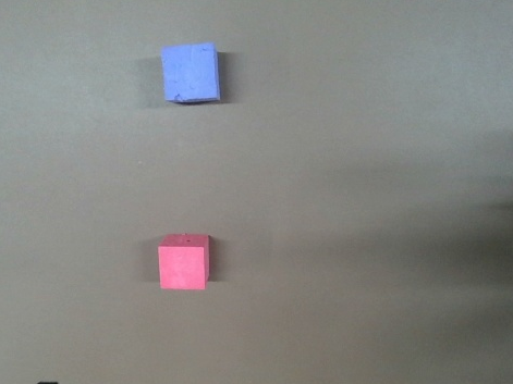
* **object width the block near x=190, y=65:** 6.2 centimetres
